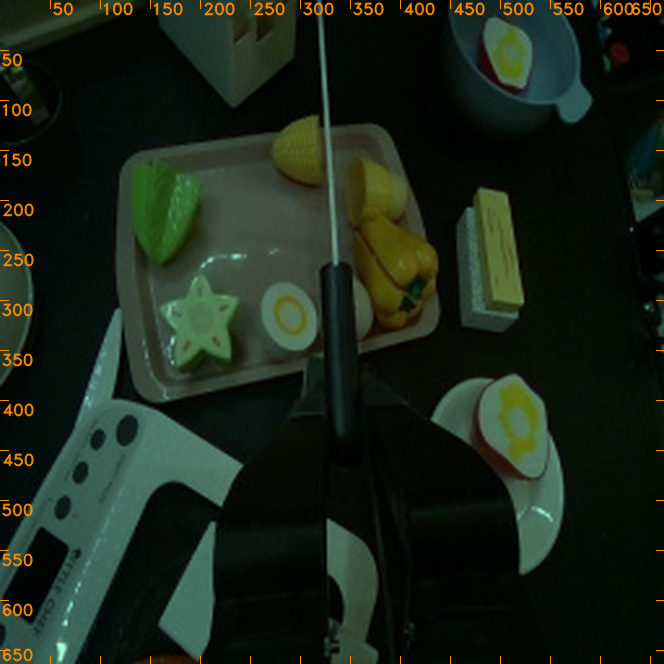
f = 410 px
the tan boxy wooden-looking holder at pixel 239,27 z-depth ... 29 centimeters
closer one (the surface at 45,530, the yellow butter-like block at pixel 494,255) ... The surface at 45,530
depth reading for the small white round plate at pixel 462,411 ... 29 centimeters
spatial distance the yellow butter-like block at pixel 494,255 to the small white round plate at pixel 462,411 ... 9 centimeters
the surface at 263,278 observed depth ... 30 centimeters
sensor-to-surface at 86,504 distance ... 21 centimeters
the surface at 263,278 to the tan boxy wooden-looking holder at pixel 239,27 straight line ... 14 centimeters
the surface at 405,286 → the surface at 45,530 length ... 23 centimeters
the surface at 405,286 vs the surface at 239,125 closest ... The surface at 405,286
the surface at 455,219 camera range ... 35 centimeters
